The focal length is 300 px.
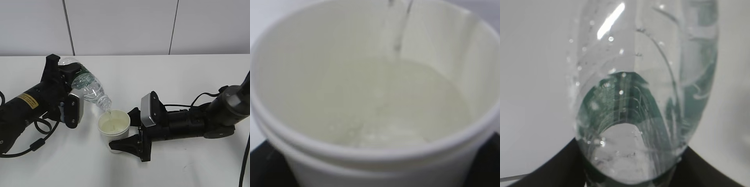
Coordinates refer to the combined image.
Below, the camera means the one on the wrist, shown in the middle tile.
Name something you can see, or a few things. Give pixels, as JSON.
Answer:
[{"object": "paper cup", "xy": [377, 120]}]

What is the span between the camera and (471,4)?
0.27 meters

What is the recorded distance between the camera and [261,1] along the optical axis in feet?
0.94

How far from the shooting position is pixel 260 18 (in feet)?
0.87

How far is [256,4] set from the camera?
0.28 m

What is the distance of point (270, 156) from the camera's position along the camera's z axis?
8.7cm
